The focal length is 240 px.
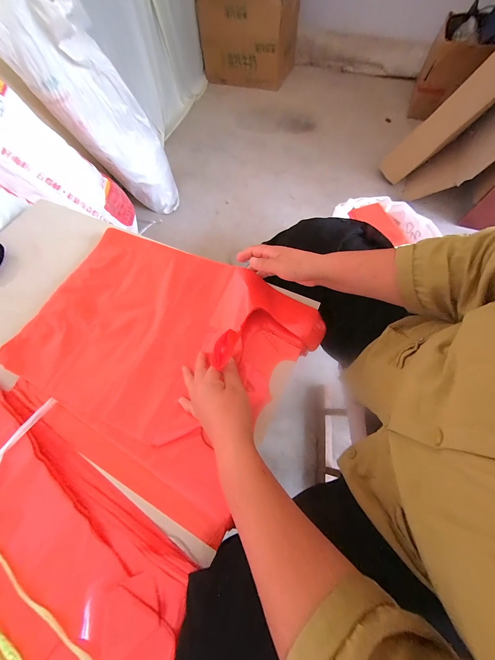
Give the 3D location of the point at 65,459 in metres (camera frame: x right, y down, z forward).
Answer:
(-0.278, 0.193, 0.352)

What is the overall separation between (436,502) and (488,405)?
0.097 metres

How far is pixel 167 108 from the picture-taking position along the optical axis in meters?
1.403

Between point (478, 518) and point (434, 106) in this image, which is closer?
point (478, 518)

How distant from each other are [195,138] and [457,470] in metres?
1.718

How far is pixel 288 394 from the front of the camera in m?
0.823

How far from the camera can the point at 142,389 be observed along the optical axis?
1.328ft

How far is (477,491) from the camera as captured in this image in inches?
7.68

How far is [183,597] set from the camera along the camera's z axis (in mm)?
295

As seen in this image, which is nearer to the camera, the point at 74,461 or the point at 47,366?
the point at 74,461

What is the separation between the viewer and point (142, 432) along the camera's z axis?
37.2 cm

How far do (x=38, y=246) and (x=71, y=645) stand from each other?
0.694 meters

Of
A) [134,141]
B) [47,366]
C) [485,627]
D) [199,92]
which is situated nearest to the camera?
[485,627]

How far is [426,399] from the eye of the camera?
0.264 metres

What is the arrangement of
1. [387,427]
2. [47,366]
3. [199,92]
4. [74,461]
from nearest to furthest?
[387,427]
[74,461]
[47,366]
[199,92]

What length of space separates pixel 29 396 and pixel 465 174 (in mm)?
1488

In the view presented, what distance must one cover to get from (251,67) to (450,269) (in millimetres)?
1849

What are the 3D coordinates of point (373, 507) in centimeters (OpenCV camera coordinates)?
(15.7, 22.2, 31.8)

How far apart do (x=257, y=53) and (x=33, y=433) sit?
2048 mm

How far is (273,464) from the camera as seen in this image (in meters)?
0.722

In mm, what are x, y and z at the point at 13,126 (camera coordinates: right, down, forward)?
(-628, -545, 576)

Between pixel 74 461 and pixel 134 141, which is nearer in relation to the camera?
pixel 74 461

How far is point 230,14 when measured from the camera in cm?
116.1
